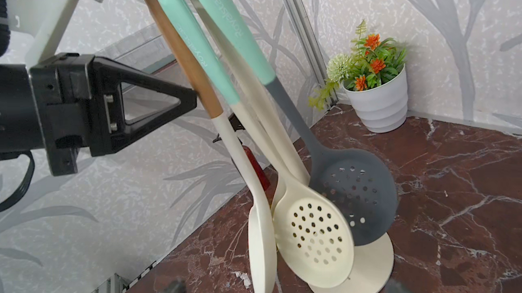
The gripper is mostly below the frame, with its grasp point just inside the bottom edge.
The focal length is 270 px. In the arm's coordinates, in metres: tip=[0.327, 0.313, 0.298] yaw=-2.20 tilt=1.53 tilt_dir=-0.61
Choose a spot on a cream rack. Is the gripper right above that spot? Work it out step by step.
Cream rack: at (369, 275)
Spot straight below the gripper: below the picture
Gap right in the picture ≈ 0.003 m
Gap up in the picture ≈ 0.185 m
Picture right, in the arm's axes = (cos(yaw), sin(yaw)) = (cos(-2.20), sin(-2.20)) = (-0.589, -0.808)
Picture up, in the arm's axes = (-sin(yaw), cos(yaw)) = (0.808, -0.589)
Move = gap right · picture right + gap up · picture up = 0.003 · (-0.589, -0.808) + 0.185 · (0.808, -0.589) = (0.148, -0.111) m
New position = tip + move = (0.327, 0.313) + (0.148, -0.111) = (0.475, 0.202) m
Length of the move = √(0.148² + (-0.111)²) = 0.185 m
Lined up (within 0.02 m)? 0.185 ≥ 0.02, so no
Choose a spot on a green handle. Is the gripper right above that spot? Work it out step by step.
Green handle: at (216, 71)
Spot straight below the gripper: below the picture
Gap right in the picture ≈ -0.041 m
Gap up in the picture ≈ 0.163 m
Picture right, in the arm's axes = (cos(yaw), sin(yaw)) = (cos(-2.20), sin(-2.20)) = (-0.589, -0.808)
Picture up, in the arm's axes = (-sin(yaw), cos(yaw)) = (0.808, -0.589)
Move = gap right · picture right + gap up · picture up = -0.041 · (-0.589, -0.808) + 0.163 · (0.808, -0.589) = (0.156, -0.063) m
New position = tip + move = (0.327, 0.313) + (0.156, -0.063) = (0.483, 0.250) m
Length of the move = √(0.156² + (-0.063)²) = 0.168 m
Lined up (within 0.02 m)? 0.168 ≥ 0.02, so no
